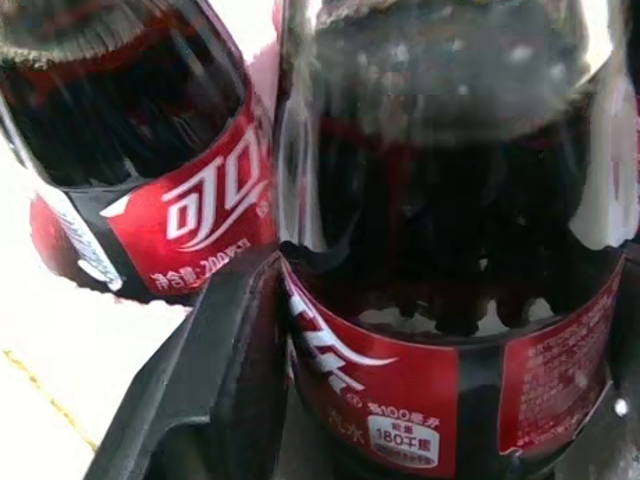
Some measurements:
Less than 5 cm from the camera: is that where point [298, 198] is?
Nope.
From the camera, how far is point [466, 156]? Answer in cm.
I'd estimate 6.0 cm.
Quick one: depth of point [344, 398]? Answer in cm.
I'd estimate 7.8 cm.
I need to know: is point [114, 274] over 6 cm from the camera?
Yep.
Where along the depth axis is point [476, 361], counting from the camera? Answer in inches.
Close to 2.6 in.
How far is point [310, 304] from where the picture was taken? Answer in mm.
Maybe 73 mm.
